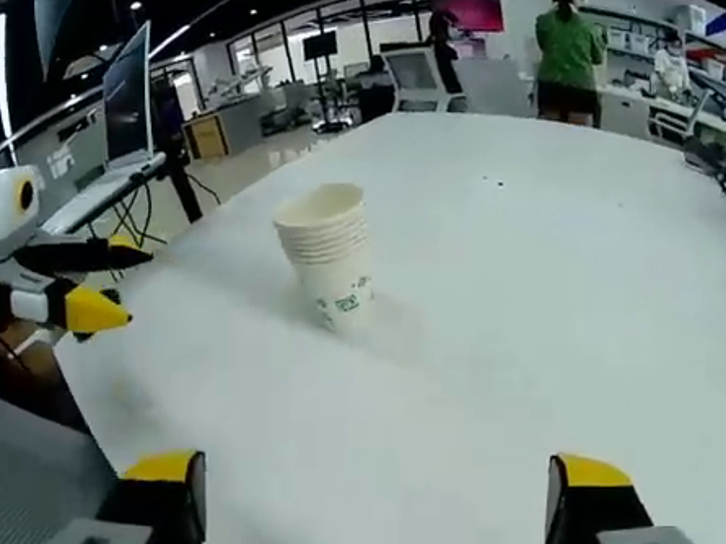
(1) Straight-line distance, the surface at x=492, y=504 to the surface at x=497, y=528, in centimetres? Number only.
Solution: 1.7
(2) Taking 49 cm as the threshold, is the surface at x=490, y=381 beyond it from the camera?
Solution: No.
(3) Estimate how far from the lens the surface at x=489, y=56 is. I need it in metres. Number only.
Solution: 2.406
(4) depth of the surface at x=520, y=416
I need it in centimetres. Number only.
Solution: 20.5
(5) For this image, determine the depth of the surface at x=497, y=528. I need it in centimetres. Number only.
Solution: 14.6
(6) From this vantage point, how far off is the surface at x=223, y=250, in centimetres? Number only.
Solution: 49.0
